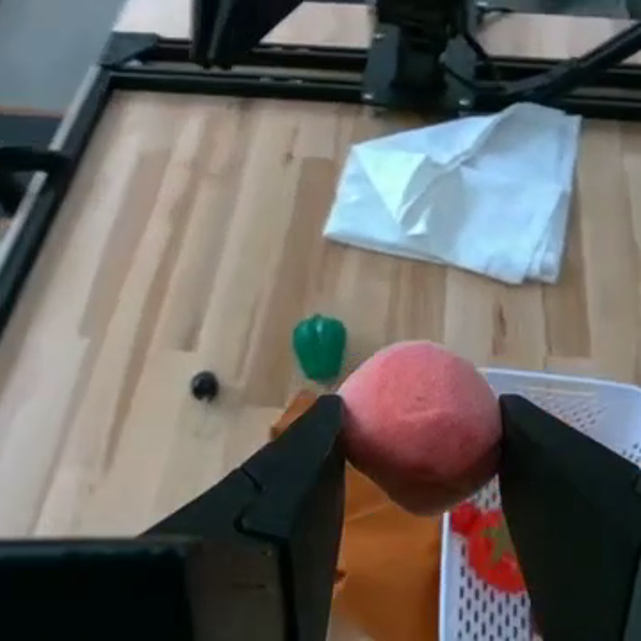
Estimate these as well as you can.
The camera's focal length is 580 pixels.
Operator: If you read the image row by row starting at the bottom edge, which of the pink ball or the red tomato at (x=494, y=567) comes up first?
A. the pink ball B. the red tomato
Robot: B
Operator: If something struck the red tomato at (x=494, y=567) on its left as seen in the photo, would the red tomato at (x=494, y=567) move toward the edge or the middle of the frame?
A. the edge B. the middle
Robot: A
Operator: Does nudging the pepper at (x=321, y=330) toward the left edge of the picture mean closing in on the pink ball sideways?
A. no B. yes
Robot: A
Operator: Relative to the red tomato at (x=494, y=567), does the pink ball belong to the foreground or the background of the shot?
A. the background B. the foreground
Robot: B
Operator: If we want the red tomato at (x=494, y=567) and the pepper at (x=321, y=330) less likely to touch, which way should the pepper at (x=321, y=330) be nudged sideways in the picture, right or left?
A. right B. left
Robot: B
